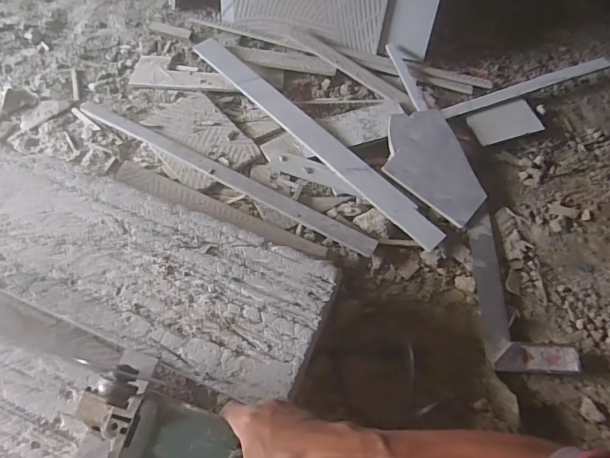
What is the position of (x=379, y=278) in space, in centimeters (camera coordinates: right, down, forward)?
(11.6, 7.8, 67.1)

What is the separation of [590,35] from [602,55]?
0.07 meters

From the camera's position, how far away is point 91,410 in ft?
1.34

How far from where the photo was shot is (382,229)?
696mm

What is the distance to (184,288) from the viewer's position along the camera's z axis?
0.55m

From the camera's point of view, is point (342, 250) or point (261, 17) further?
point (261, 17)

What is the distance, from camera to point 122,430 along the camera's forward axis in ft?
1.31

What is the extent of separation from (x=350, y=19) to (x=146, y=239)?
585 mm

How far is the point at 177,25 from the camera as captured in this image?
926 millimetres

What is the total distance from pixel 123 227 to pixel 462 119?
0.63 metres

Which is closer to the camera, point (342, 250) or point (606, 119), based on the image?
point (342, 250)

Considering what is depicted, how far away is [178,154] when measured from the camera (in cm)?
74.9

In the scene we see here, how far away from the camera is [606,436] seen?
583 mm

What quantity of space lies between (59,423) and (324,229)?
1.400 feet

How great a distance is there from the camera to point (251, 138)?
2.597 feet

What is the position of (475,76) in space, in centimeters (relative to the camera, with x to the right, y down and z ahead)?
(34.2, -30.6, 86.4)

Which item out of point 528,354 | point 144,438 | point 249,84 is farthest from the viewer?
point 249,84

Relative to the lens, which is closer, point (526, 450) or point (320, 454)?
point (526, 450)

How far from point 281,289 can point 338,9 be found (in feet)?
1.93

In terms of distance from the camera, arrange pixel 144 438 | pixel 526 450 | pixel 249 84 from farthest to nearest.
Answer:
pixel 249 84 > pixel 144 438 > pixel 526 450

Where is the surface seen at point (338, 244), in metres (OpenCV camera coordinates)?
(0.053, 0.025, 0.693)

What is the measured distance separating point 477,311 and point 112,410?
0.51 metres

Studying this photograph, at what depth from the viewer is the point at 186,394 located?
587 millimetres
